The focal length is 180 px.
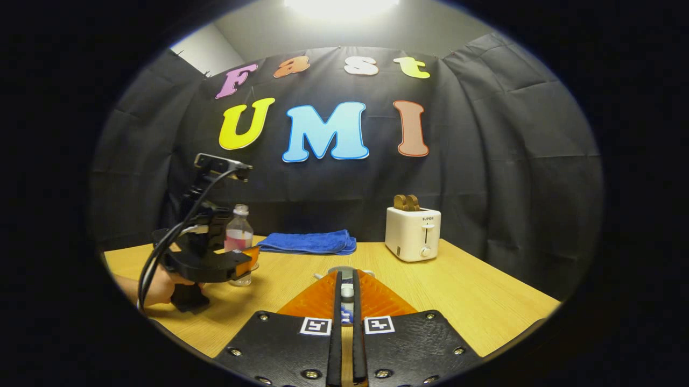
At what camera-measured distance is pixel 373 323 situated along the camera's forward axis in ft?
0.201

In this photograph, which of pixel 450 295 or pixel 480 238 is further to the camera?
pixel 480 238

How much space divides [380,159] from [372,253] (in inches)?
15.93

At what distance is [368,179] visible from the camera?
2.182 feet

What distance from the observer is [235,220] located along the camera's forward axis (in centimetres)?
29.2

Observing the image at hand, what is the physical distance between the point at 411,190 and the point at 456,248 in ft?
1.051

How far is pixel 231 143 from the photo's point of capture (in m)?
0.664

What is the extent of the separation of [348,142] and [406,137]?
0.250m

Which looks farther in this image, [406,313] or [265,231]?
[265,231]

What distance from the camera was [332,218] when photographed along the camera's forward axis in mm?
687

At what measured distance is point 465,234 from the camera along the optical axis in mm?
596

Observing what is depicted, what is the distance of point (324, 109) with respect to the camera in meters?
0.679

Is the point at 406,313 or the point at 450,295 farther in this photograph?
the point at 450,295

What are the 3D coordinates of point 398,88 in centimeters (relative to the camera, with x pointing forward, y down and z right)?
(67.0, -62.1, 26.9)

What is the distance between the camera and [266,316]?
62 millimetres

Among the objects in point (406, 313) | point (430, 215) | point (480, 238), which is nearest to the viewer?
point (406, 313)

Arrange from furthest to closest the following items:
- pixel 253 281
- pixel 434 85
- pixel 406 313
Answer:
pixel 434 85
pixel 253 281
pixel 406 313

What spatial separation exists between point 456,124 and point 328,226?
0.801 metres

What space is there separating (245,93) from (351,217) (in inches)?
39.21

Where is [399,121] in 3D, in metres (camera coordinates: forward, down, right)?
(0.664, -0.381, 0.238)

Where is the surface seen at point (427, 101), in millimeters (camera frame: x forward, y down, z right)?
(661, -550, 414)

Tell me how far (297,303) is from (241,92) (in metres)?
1.157

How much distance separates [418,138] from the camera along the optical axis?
664 mm
